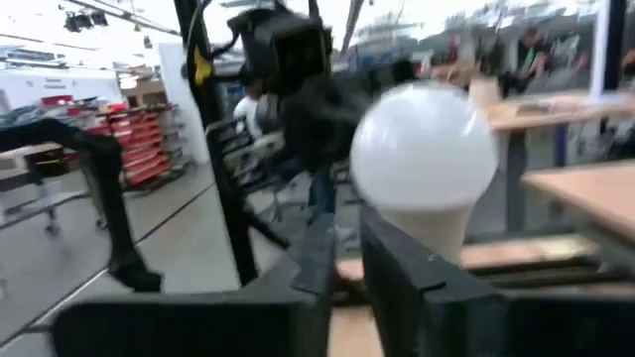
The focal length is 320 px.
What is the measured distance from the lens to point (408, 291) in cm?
6.7

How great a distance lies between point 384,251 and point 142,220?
145.60 inches

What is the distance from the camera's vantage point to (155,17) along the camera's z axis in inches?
176.40

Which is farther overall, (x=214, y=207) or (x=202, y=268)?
(x=214, y=207)

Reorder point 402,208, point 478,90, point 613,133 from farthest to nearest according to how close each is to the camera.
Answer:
point 613,133 → point 478,90 → point 402,208

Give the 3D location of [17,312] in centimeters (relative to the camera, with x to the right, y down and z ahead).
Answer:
(-185.1, 85.6, 197.2)

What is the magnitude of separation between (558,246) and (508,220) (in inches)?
56.42

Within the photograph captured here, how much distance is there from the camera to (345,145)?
22.5 cm

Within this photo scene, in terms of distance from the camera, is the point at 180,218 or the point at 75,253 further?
the point at 180,218

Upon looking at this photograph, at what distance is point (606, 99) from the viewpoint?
2.116 meters

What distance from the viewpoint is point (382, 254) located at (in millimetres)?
81

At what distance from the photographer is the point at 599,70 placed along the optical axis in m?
2.244

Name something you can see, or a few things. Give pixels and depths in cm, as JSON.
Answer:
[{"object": "bulb", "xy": [424, 149], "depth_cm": 11.3}]

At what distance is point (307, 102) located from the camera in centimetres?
22.8

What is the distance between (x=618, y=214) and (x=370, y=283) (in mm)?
900

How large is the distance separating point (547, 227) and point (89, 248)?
350.8cm

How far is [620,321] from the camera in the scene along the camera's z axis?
0.034 metres

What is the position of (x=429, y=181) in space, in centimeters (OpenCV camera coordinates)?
(4.0, 0.2, 11.3)
